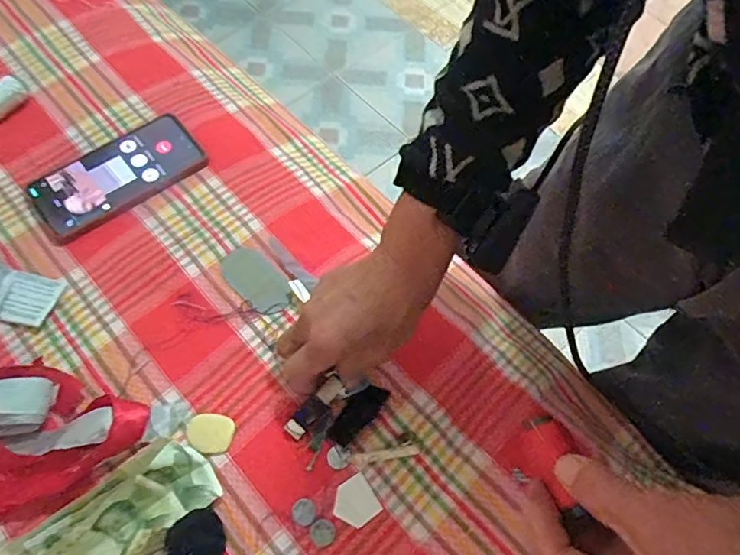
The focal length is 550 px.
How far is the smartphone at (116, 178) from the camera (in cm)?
54.1
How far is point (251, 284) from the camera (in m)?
0.50
